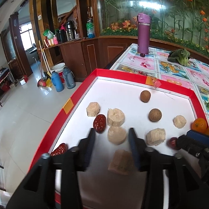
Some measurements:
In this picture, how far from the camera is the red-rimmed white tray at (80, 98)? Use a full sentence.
The distance between the lens and the red-rimmed white tray at (80, 98) is 7.6 in.

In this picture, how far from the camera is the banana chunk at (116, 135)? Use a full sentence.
The distance between the lens and the banana chunk at (116, 135) is 5.1 in.

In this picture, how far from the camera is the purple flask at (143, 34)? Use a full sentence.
The distance between the lens and the purple flask at (143, 34) is 14.2 in.

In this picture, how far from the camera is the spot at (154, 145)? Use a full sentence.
The distance between the lens and the spot at (154, 145) is 4.8 in.

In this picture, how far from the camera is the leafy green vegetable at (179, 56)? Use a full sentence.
The distance between the lens and the leafy green vegetable at (179, 56) is 12.5 in.

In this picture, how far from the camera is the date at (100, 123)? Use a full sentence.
The distance between the lens and the date at (100, 123) is 5.6 in.

